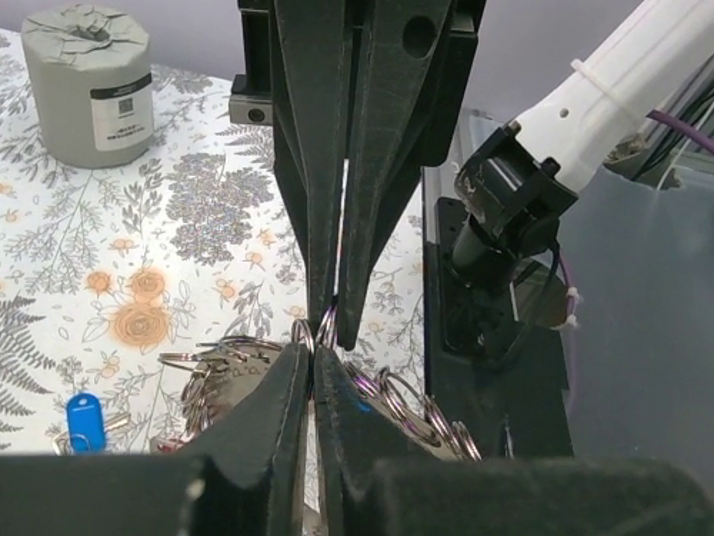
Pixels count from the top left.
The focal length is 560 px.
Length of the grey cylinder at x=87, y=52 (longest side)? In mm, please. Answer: It's about 147mm long.
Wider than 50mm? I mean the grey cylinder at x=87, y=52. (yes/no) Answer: yes
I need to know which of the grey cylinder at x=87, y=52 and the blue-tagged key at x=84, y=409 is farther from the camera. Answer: the grey cylinder
